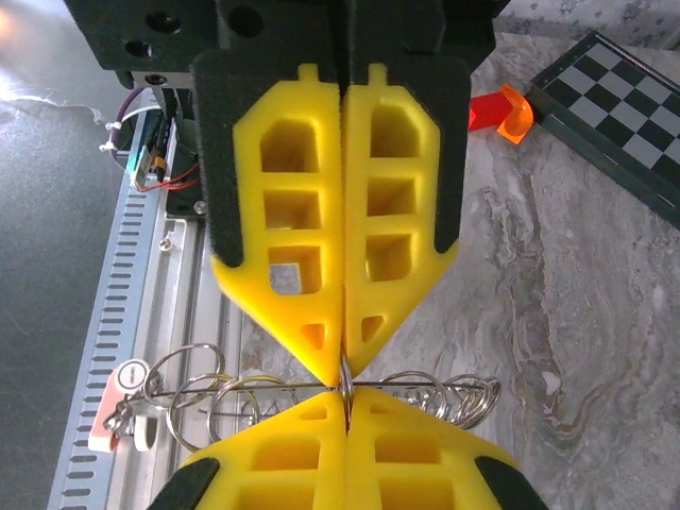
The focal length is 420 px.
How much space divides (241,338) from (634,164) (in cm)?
49.2

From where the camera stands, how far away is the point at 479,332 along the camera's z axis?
15.97 inches

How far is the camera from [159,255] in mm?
394

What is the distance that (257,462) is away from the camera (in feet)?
0.222

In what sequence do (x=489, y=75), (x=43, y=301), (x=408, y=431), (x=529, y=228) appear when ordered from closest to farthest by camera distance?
(x=408, y=431)
(x=43, y=301)
(x=529, y=228)
(x=489, y=75)

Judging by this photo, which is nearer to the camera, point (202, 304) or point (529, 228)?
point (202, 304)

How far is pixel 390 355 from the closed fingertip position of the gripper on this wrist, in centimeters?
29.8

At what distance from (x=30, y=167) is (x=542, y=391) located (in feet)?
1.803

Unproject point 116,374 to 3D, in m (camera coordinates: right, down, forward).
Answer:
(-0.173, 0.091, 0.316)

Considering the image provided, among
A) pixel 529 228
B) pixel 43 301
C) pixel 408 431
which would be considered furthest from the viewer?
pixel 529 228

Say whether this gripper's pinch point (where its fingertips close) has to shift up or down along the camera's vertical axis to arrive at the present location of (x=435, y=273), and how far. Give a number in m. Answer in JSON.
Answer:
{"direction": "up", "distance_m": 0.031}

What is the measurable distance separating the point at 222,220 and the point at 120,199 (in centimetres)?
39.7

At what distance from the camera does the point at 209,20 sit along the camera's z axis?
8.5 centimetres

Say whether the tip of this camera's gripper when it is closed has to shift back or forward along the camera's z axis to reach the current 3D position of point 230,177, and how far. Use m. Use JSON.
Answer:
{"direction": "back", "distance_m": 0.018}

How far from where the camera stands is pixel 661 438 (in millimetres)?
383

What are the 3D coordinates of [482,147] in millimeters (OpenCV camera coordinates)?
(177, -136, 518)

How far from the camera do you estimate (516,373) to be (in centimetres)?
39.2

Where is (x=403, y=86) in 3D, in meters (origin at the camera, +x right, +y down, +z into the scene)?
(0.012, -0.033, 0.081)

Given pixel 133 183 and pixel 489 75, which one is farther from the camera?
pixel 489 75

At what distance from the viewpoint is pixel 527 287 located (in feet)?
1.429

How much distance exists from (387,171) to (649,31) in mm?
901

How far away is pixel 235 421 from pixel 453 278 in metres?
0.247

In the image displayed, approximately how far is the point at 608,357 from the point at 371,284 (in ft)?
1.407

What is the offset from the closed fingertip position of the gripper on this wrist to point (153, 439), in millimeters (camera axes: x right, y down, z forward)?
(-144, 105, 220)

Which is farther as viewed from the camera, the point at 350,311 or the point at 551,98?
the point at 551,98

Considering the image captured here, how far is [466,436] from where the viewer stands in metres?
0.070

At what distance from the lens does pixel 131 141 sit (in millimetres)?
451
